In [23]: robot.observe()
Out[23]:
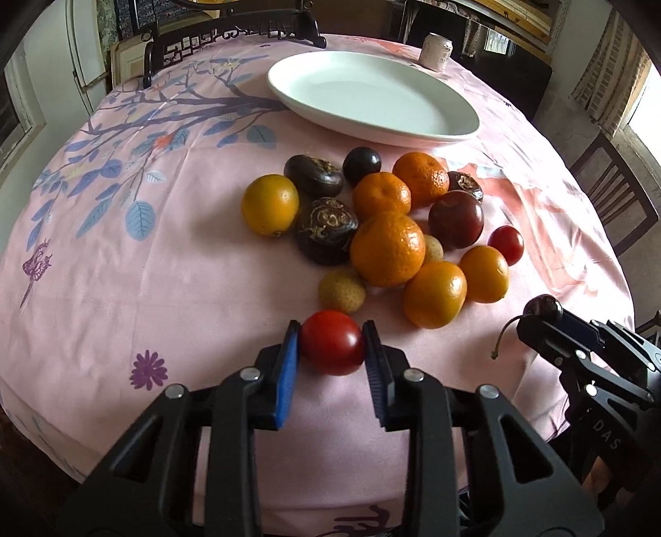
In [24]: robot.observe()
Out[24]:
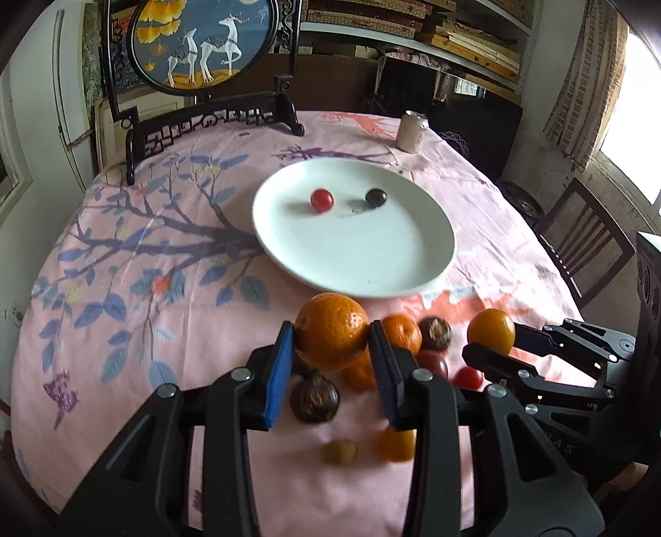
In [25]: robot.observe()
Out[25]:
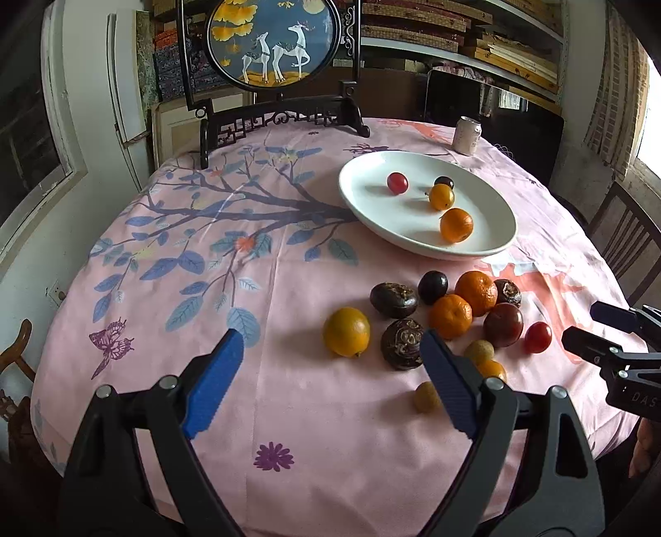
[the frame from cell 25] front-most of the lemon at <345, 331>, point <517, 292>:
The lemon at <345, 331>.
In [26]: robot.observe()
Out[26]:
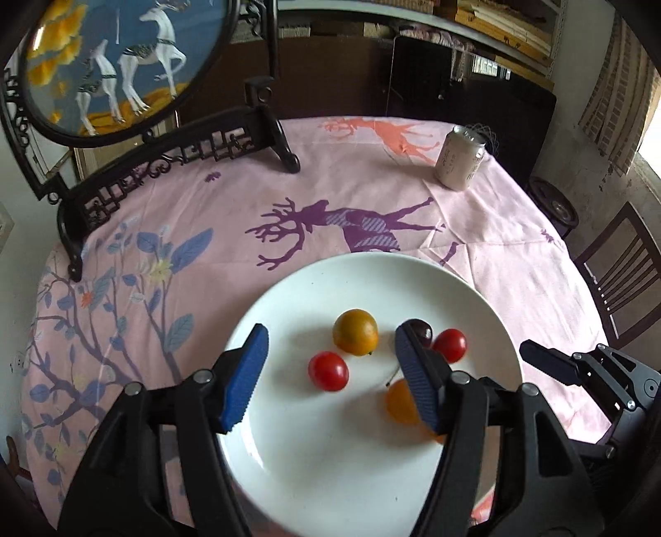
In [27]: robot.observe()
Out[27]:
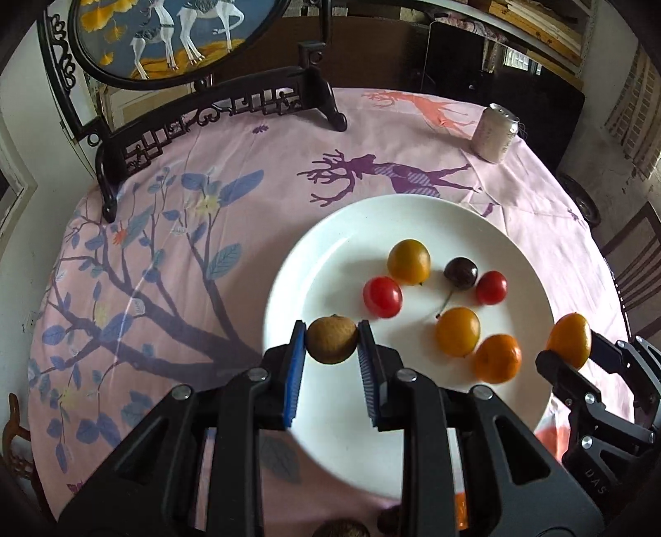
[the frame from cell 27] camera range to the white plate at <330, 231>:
207 millimeters.
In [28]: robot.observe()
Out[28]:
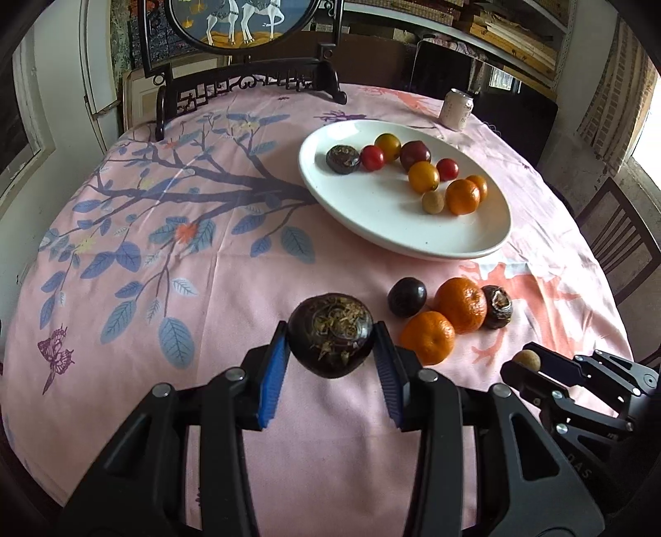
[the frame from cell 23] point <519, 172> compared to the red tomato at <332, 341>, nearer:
The red tomato at <332, 341>.
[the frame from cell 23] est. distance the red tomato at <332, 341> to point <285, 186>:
89 millimeters.
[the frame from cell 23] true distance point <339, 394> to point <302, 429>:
25 millimeters.
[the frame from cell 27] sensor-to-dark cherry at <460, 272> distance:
193 millimeters.
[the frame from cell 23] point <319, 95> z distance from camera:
246 millimeters.
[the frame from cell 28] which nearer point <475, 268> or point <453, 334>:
Point <453, 334>.
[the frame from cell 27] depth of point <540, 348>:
161 millimeters.
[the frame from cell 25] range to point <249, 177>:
392 millimeters.
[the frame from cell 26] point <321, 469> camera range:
145 millimeters.
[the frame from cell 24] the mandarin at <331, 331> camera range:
113 millimeters.
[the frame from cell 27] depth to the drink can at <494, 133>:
290 millimeters.
